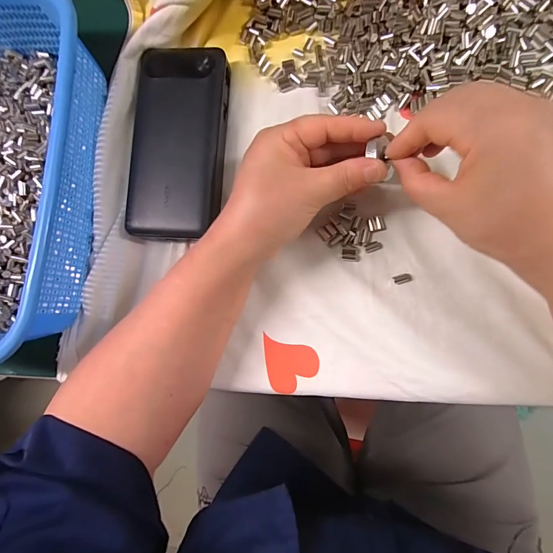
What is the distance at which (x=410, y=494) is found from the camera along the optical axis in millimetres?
391

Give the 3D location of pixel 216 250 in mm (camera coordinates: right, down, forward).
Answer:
(-39, -17, 218)

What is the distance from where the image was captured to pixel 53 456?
20.6 centimetres

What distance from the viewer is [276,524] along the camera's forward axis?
0.21 m

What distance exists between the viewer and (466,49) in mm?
251

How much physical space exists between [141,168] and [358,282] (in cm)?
19.5

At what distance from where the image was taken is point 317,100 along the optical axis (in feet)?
0.91

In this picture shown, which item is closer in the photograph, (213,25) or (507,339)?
(507,339)

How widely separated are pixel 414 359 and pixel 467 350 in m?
0.04

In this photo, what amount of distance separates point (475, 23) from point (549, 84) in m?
0.07

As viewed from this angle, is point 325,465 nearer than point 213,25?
No

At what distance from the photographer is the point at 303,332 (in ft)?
0.86

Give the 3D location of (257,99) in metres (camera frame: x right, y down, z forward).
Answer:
(-0.016, -0.150, 0.285)

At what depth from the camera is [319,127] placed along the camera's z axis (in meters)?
0.21

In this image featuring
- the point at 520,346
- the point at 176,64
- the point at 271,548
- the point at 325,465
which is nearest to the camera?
the point at 271,548

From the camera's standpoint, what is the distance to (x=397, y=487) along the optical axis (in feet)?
1.32

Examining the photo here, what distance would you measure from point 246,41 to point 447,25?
0.518ft

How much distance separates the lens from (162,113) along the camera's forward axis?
273mm

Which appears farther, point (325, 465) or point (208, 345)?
point (325, 465)

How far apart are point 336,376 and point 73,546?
183 millimetres

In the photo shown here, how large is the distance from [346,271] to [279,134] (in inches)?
4.40

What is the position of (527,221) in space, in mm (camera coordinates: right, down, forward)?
(122, -27, 164)

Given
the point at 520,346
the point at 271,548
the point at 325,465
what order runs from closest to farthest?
the point at 271,548, the point at 520,346, the point at 325,465
